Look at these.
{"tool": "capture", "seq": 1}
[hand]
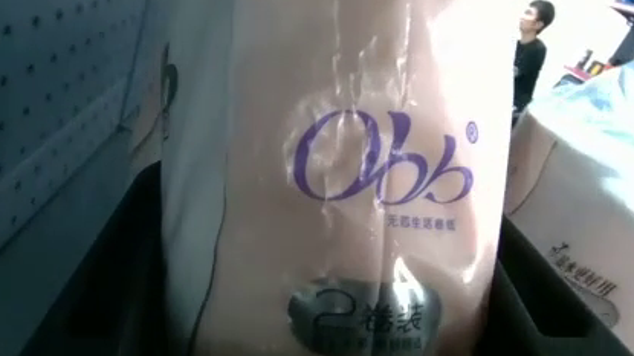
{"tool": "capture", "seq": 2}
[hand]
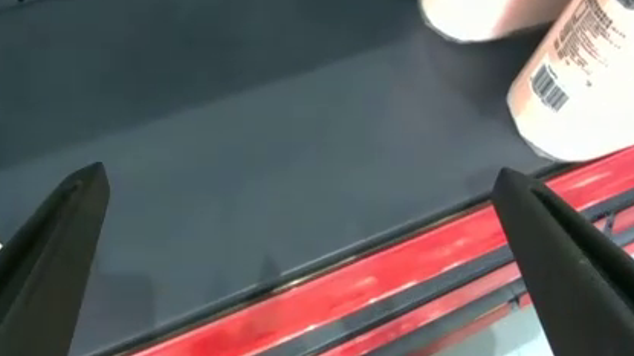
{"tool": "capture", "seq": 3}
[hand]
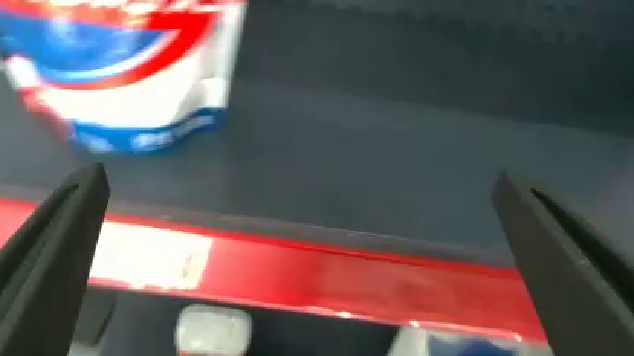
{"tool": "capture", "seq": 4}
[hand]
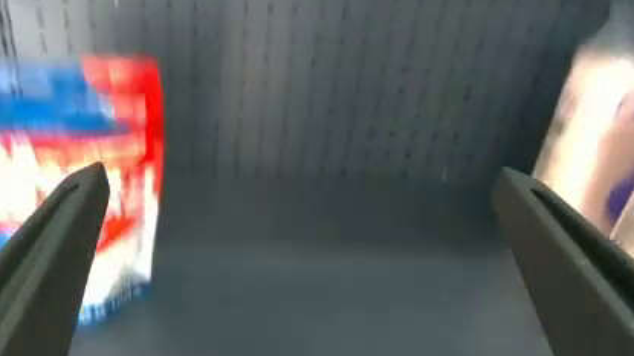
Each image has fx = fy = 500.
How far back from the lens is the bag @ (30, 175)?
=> 29.0 cm.
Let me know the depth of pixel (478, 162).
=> 64.6 cm.
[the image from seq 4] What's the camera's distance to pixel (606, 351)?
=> 8.9 cm.
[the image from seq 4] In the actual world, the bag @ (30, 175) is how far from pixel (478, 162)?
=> 51.5 cm.
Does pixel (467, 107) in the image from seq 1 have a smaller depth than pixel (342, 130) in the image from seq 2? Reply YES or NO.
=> YES.
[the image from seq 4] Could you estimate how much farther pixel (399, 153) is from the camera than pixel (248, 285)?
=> 21.6 cm.
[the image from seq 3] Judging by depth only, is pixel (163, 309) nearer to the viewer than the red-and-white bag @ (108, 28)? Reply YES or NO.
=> NO.
